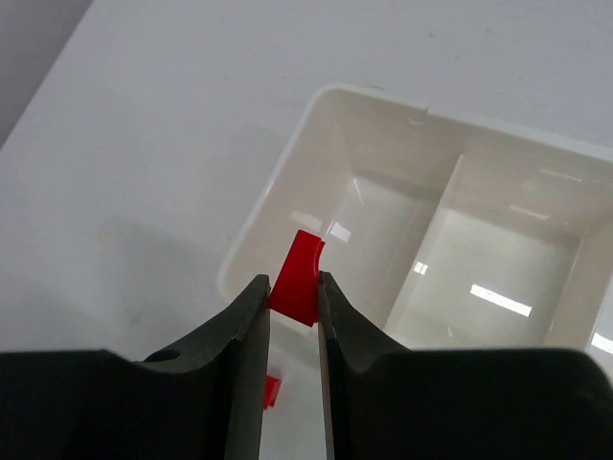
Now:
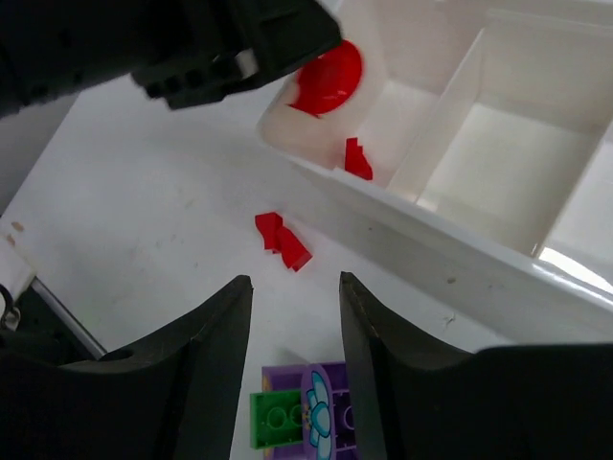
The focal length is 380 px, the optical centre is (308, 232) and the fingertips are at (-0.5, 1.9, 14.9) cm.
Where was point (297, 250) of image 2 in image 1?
[268, 382]
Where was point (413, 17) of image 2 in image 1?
[384, 130]
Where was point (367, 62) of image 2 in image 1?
[329, 162]
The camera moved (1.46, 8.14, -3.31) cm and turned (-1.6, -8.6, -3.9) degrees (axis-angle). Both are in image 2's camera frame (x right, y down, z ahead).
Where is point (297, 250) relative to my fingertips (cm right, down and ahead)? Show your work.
Same point in image 1: (268, 382)
Lens distortion: small
Without the rotation = (268, 382) rotated by (1.6, 8.6, 3.9) degrees = (316, 368)
Parallax in y = 368 - 250 = 118 px
Pixels from centre = 368 - 232 = 136 px
Depth = (focal length * move down - pixels from centre * move ahead) / parallax = (380 * 8.14 - 136 * (-3.31)) / 118 = (3093.2 - (-450.16)) / 118 = 3543.36 / 118 = 30.0 cm
Right of the camera = (x - centre x) * depth / focal length = (297 - 308) * 30.0 / 380 = -0.9 cm
Down from the camera = (y - centre y) * depth / focal length = (250 - 232) * 30.0 / 380 = 1.4 cm
Offset = (right, down, depth) - fingertips = (-0.9, 1.4, 30.0) - (-0.5, 1.9, 14.9) = (-0.4, -0.5, 15.1) cm
Is that point where the fingertips would close? no
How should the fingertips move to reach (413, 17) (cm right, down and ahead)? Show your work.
Same point in image 1: (384, 130)
Lens distortion: small
Without the rotation = (384, 130) rotated by (1.6, 8.6, 3.9) degrees = (454, 121)
Parallax in y = 121 - 17 = 104 px
Pixels from centre = 121 - 232 = -111 px
Depth = (focal length * move down - pixels from centre * move ahead) / parallax = (380 * 8.14 - (-111) * (-3.31)) / 104 = (3093.2 - 367.41) / 104 = 2725.79 / 104 = 26.2 cm
Right of the camera ≈ 7.3 cm
Down from the camera ≈ -15.0 cm
Offset = (right, down, depth) - fingertips = (7.3, -15.0, 26.2) - (-0.5, 1.9, 14.9) = (7.8, -16.9, 11.3) cm
Is that point where the fingertips would close? no
